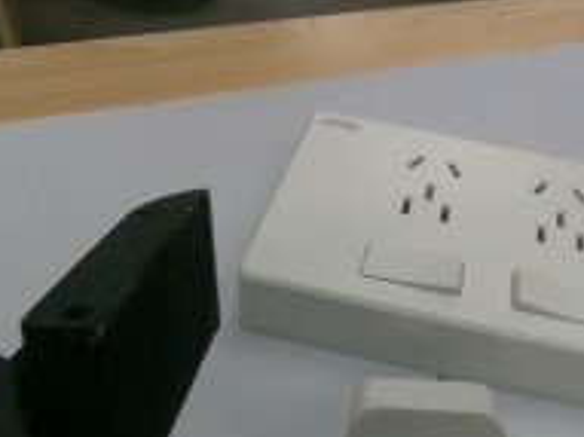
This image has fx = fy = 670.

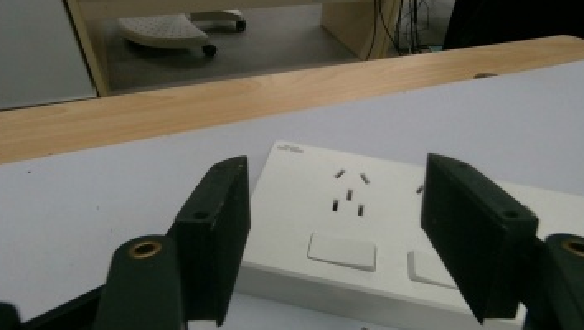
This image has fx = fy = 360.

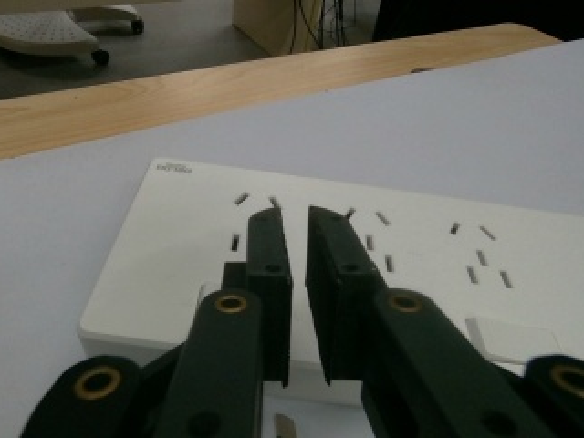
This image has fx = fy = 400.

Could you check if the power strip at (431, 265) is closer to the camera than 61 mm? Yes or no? No.
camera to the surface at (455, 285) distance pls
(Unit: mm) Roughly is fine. About 147 mm from the camera.
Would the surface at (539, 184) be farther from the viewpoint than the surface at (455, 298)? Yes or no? Yes.
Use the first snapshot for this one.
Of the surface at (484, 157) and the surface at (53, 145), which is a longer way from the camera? The farther one is the surface at (53, 145).
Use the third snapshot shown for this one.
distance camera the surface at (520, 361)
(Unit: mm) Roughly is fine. About 129 mm.
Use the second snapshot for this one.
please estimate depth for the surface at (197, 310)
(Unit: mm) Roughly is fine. Looks like 74 mm.
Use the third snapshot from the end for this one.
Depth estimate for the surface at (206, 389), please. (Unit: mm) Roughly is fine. The depth is 193 mm.
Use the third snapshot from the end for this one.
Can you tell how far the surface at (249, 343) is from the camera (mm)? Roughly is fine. Looks like 204 mm.
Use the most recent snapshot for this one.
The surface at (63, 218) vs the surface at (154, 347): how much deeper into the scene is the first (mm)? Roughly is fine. The surface at (63, 218) is 55 mm farther back.
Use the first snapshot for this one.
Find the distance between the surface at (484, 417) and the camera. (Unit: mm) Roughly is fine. Its depth is about 143 mm.
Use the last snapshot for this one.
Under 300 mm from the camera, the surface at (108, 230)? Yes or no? Yes.
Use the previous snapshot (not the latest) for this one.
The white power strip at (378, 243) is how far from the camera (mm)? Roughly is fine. The white power strip at (378, 243) sits about 164 mm away.
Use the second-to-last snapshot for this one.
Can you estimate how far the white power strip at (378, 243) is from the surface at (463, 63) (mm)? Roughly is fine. About 338 mm, straight-line.
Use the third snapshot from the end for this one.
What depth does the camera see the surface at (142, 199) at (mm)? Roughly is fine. Roughly 249 mm.
